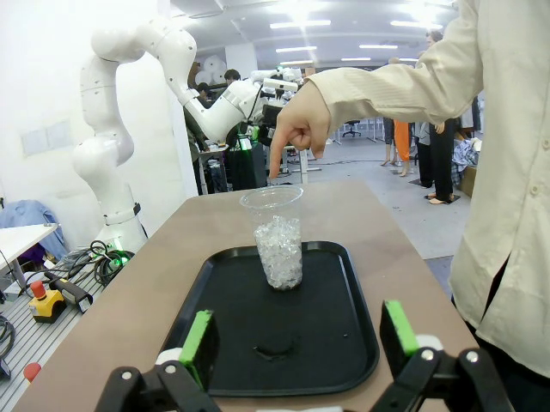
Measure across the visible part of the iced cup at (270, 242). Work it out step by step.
True span ≈ 15.1 cm
Edges: (270, 284), (271, 187)
Span in pixels = √((271 - 270)² + (284 - 187)²) = 97 px
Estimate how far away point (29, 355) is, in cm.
47.5
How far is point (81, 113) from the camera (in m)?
1.78
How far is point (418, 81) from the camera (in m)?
0.41
